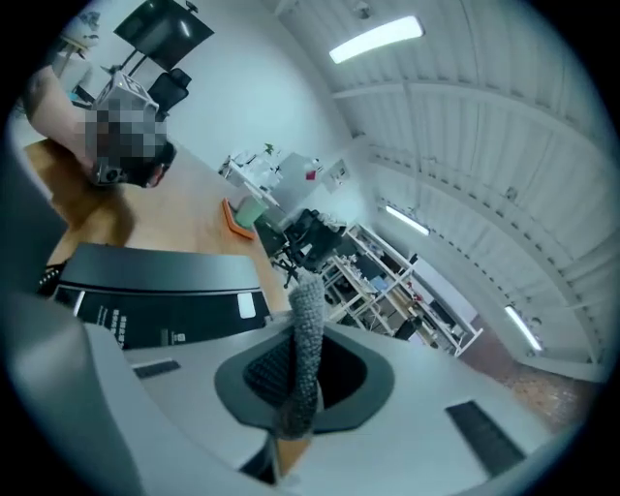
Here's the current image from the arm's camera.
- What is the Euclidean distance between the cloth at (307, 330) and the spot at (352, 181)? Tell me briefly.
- The cloth at (307, 330) and the spot at (352, 181) sit about 3.50 m from each other.
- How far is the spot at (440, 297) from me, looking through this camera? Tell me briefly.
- The distance from the camera to the spot at (440, 297) is 2.49 m.
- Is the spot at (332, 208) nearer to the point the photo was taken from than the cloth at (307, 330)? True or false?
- False.
